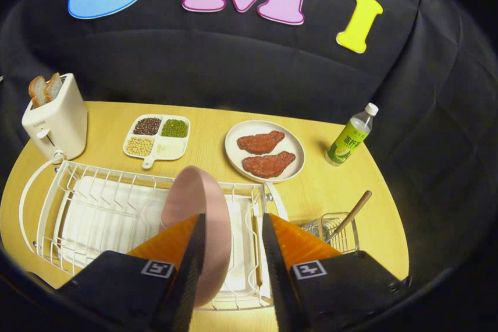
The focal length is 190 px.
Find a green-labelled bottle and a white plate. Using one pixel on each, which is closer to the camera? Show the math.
Green-labelled bottle: pixel (351, 136), depth ≈ 39.7 cm
White plate: pixel (294, 144), depth ≈ 47.7 cm
Depths: 39.7 < 47.7
Closer to the camera: green-labelled bottle
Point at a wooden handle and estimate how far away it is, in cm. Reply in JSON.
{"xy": [355, 211], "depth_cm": 24.4}
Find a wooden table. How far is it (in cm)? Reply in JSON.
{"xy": [212, 120], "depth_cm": 52.2}
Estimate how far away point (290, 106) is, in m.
0.683
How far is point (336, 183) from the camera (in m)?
0.421
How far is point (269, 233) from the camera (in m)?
0.111
